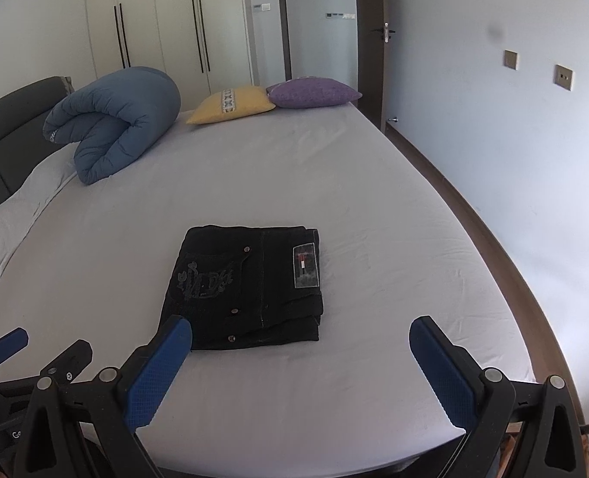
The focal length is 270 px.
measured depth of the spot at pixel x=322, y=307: 0.390 m
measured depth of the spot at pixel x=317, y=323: 0.375 m
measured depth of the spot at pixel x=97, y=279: 0.497 m
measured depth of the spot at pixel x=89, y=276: 0.507 m
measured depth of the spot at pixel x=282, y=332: 0.366 m
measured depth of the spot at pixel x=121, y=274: 0.503 m
